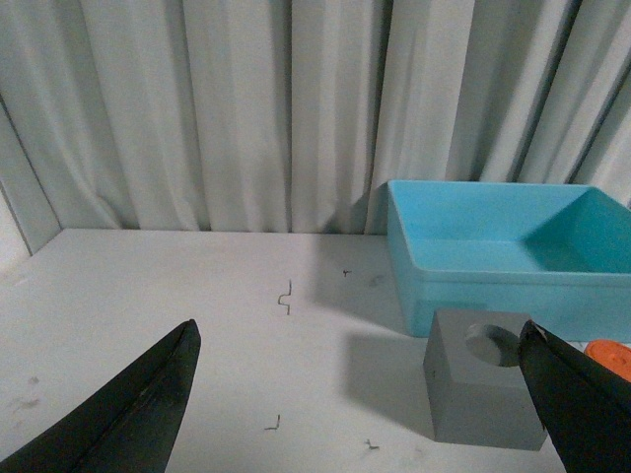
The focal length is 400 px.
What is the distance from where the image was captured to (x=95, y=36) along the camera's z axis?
1.585 ft

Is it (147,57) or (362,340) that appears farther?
(147,57)

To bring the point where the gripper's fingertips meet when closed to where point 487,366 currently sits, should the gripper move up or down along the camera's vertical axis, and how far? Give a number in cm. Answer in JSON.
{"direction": "down", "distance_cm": 7.9}

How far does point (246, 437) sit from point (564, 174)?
57.4cm

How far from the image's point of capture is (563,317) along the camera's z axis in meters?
0.426

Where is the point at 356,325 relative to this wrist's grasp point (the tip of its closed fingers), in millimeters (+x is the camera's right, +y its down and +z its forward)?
(41, 79, 372)

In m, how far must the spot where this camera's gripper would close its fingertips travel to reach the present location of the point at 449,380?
0.253

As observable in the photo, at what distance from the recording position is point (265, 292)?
528 millimetres

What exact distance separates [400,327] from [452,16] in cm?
38.0

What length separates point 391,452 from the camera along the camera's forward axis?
340mm

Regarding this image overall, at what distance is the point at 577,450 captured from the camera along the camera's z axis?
0.081 m

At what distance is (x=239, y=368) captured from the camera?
1.378 feet

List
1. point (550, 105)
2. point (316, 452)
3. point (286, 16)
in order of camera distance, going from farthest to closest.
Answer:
1. point (550, 105)
2. point (286, 16)
3. point (316, 452)

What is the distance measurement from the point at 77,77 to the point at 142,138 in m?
0.111

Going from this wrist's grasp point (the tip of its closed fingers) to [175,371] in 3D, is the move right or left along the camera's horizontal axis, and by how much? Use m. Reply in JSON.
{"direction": "left", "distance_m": 0.039}

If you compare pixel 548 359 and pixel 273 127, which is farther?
pixel 273 127

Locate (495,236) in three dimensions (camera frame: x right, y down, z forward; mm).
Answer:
(291, -9, 633)

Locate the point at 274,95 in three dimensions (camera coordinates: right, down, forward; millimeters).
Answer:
(-55, -200, 534)

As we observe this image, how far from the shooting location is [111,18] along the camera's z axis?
0.473 metres

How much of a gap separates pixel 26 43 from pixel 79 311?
1.136 ft

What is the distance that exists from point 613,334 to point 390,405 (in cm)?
27.6

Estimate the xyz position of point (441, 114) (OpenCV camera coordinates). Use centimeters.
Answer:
(17.3, -17.5, 53.8)

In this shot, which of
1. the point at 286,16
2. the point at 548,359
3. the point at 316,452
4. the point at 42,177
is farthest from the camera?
the point at 42,177

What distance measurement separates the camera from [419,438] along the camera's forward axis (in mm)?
352

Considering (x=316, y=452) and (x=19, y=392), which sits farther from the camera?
(x=19, y=392)

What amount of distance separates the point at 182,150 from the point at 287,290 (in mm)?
261

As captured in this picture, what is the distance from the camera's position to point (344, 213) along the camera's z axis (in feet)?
2.084
